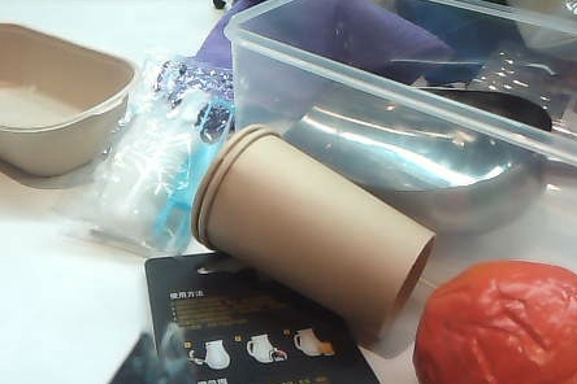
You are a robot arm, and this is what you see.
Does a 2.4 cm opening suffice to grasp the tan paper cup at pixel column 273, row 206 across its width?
no
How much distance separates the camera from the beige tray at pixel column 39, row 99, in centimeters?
47.6 cm
